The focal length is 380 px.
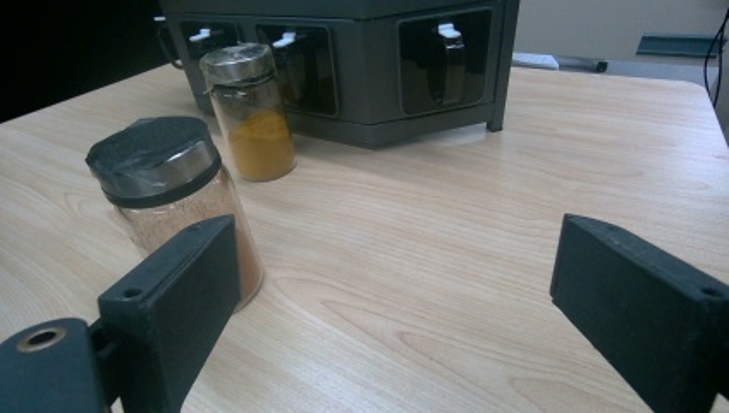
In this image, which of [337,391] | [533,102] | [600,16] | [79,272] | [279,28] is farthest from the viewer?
[600,16]

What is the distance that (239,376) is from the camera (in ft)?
0.635

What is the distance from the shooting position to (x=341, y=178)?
339mm

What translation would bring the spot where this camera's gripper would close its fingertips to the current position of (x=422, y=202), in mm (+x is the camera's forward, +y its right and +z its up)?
(192, 38, 10)

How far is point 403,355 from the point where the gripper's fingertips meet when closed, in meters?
0.109

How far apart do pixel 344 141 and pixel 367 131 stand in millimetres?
37

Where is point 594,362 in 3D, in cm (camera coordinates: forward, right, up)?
(18.8, 11.6, -7.8)

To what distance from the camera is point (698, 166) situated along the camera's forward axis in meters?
0.323

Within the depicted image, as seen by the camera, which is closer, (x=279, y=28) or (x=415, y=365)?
(x=415, y=365)

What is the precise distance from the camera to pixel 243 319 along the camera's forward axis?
8.69 inches

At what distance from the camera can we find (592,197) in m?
0.297

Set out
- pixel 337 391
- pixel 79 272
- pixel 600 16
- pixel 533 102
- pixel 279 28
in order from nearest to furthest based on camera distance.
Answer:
pixel 337 391, pixel 79 272, pixel 279 28, pixel 533 102, pixel 600 16

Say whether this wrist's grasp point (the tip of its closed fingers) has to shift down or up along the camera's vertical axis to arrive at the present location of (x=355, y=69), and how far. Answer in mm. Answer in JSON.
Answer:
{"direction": "up", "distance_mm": 127}

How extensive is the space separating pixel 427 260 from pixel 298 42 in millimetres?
235

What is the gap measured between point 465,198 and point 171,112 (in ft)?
1.412

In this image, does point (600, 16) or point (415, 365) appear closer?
point (415, 365)

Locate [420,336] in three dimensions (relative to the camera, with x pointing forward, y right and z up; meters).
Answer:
(0.203, 0.031, -0.070)

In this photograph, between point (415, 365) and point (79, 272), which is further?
point (79, 272)

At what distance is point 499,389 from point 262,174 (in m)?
0.260

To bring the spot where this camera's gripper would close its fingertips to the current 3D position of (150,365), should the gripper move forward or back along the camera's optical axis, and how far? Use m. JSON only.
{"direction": "back", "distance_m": 0.050}

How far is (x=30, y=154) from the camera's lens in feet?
1.450

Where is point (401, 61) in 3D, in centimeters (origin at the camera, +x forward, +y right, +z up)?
(32.5, 3.3, 12.7)

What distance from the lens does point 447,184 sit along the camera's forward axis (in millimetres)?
322

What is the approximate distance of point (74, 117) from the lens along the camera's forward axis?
0.534 metres

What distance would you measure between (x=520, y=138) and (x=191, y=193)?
12.59 inches

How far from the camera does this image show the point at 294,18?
1.091 ft

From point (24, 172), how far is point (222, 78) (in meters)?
0.279
